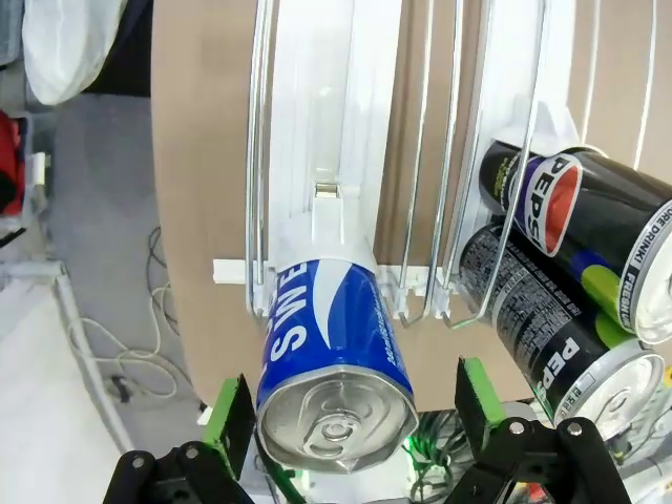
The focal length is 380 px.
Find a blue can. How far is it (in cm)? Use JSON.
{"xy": [334, 398], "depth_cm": 11.0}
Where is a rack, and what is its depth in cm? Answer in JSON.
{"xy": [322, 152], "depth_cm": 20.6}
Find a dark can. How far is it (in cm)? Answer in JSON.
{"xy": [595, 214], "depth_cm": 11.8}
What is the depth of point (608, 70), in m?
0.194
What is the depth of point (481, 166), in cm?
21.5
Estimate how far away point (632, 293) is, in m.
0.099
